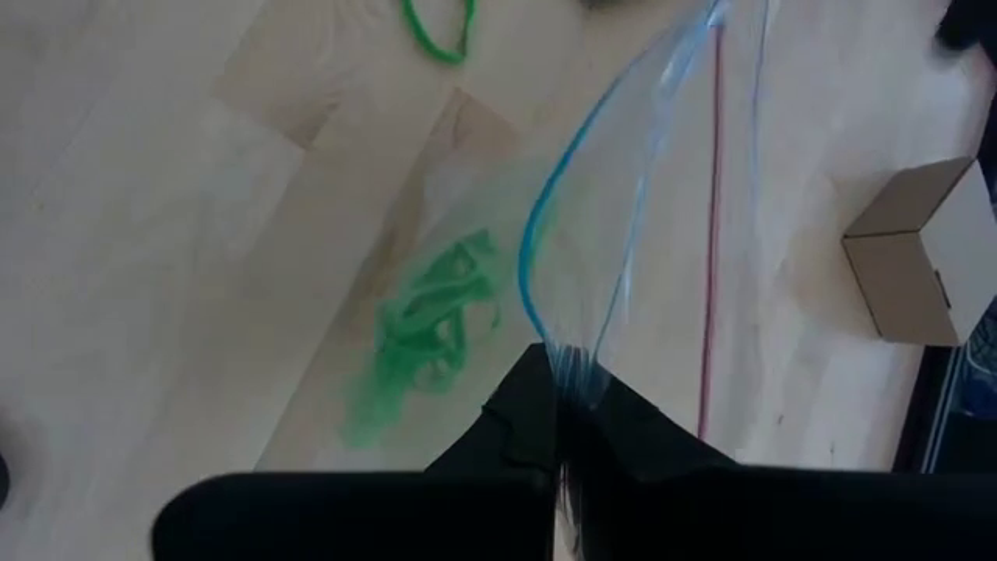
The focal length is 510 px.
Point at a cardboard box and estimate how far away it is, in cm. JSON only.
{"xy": [919, 242], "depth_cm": 34.8}
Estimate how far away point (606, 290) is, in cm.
29.1
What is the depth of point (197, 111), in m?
0.200
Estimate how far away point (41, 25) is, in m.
0.179
